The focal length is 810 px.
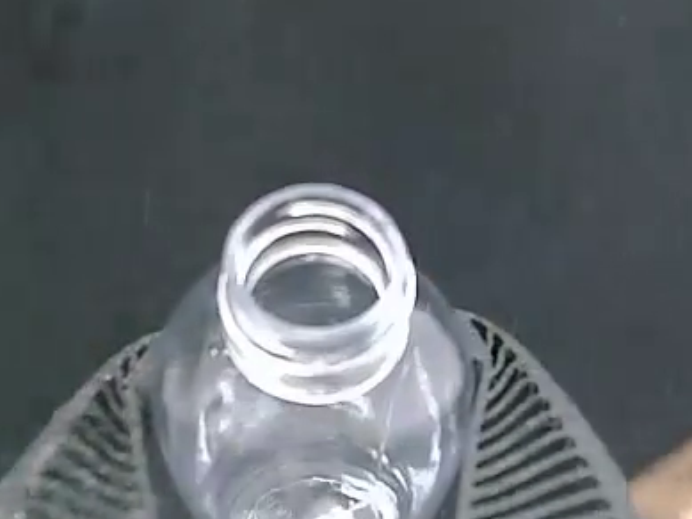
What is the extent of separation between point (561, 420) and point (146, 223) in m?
0.170

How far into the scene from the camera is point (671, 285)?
279 mm

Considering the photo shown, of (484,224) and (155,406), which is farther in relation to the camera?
(484,224)

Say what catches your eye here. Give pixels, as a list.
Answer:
- clear bottle (319, 441)

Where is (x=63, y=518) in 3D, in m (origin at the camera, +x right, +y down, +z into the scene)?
(-0.033, 0.030, 0.095)

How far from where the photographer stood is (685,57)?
1.026 ft

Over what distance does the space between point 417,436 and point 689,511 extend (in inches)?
5.49

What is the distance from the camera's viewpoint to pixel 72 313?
0.235 meters

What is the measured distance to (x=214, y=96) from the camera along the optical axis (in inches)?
10.51

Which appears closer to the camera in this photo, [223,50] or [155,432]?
[155,432]

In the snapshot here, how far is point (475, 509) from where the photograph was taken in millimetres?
96

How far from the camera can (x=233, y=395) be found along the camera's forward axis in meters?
0.111

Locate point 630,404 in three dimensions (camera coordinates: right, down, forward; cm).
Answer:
(9.2, 4.7, 26.2)

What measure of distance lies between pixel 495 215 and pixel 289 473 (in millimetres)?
177

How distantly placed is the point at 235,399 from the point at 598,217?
0.666ft

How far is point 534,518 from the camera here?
9.4 cm

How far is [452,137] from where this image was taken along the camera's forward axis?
0.920 feet
